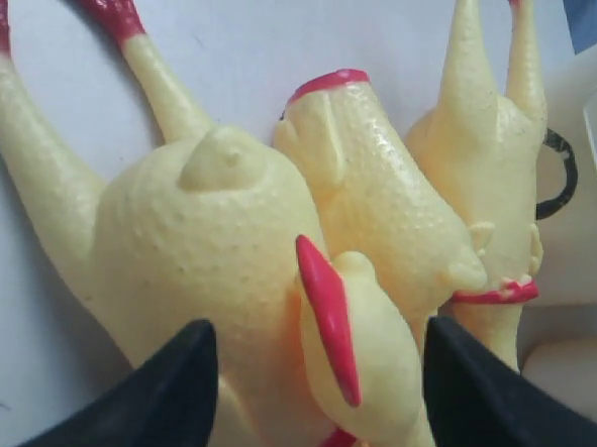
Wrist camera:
Query: The gripper must shift which way to line up with the chicken at (380, 211), left or right?
Result: Right.
Query: Quick one: gripper-relative move to the red comb at (321, 282), all three components? (in m)
Result: 0.001 m right, 0.010 m up and 0.018 m forward.
Query: If I'm looking through this camera, how far away is the chicken at (380, 211)? (in m)
Result: 0.216 m.
